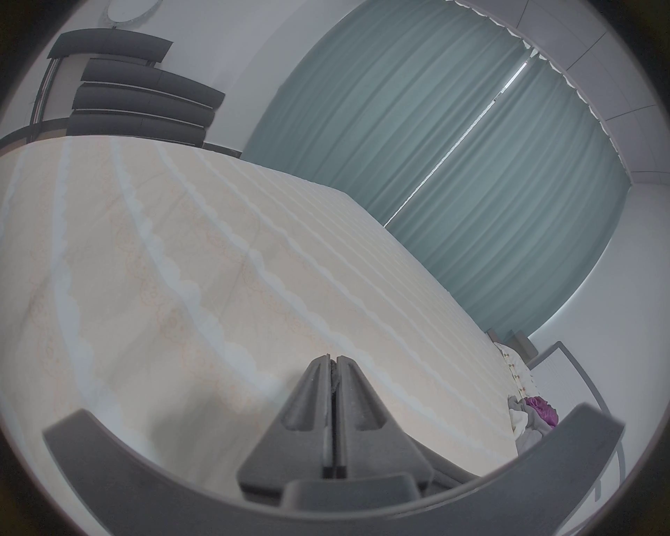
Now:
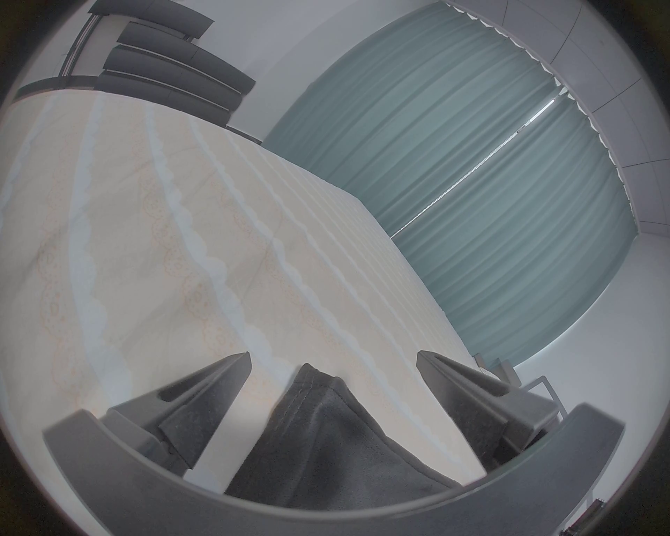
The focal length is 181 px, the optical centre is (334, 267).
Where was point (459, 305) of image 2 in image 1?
[465, 283]
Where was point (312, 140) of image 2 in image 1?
[291, 141]
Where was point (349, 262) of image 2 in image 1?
[338, 259]
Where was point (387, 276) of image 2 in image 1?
[383, 266]
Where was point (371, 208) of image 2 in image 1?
[361, 199]
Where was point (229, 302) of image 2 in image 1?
[206, 322]
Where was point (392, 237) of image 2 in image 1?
[385, 225]
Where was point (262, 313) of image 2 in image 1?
[242, 328]
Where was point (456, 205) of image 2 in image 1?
[446, 182]
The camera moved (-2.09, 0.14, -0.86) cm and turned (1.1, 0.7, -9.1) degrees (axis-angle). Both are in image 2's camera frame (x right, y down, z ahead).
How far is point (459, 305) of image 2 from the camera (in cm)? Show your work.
Same point in image 1: (465, 283)
Lens distortion: too large to triangulate
Depth by eye: about 128.7 cm
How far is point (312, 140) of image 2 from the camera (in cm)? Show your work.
Same point in image 1: (291, 141)
Lens distortion: too large to triangulate
Depth by eye: about 146.3 cm
